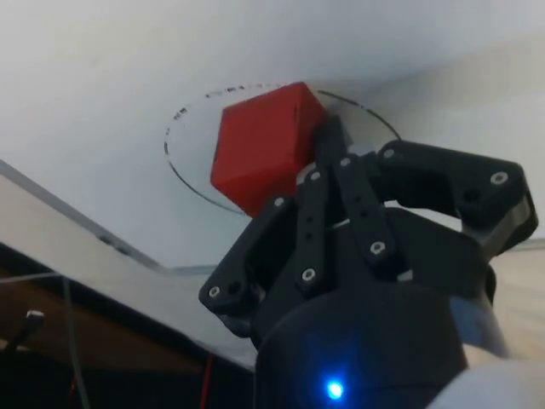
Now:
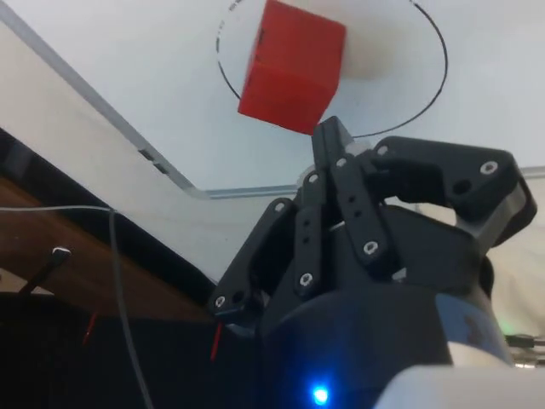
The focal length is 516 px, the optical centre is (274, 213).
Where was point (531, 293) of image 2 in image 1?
[520, 341]
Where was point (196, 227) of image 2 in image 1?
[169, 296]
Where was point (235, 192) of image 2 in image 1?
[205, 269]
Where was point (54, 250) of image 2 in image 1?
[28, 314]
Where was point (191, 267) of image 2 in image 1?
[170, 328]
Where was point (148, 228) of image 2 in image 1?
[120, 299]
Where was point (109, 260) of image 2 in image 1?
[86, 321]
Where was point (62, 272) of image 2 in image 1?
[40, 333]
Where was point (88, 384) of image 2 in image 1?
out of view
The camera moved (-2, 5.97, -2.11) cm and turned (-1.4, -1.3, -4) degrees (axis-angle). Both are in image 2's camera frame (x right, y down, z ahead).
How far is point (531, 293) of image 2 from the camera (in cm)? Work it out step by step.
In image 1: (520, 341)
Lens distortion: small
Corrected for the turn = (520, 341) rotated by (1.4, 1.3, 4) degrees = (524, 346)
Parallax in y = 346 − 293 = 53 px
Pixels from centre = 346 − 213 = 133 px
Depth = (focal length × move down − pixels from centre × move ahead) / parallax = (516 × 5.97 − 133 × (-2.11)) / 53 = (3080.52 − (-280.63)) / 53 = 3361.15 / 53 = 63.4 cm
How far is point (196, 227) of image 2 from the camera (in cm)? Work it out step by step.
In image 1: (169, 296)
Lens distortion: small
Corrected for the turn = (169, 296) rotated by (1.4, 1.3, 4) degrees = (176, 276)
Parallax in y = 276 − 227 = 49 px
Pixels from centre = 276 − 213 = 63 px
Depth = (focal length × move down − pixels from centre × move ahead) / parallax = (516 × 5.97 − 63 × (-2.11)) / 49 = (3080.52 − (-132.93)) / 49 = 3213.45 / 49 = 65.6 cm
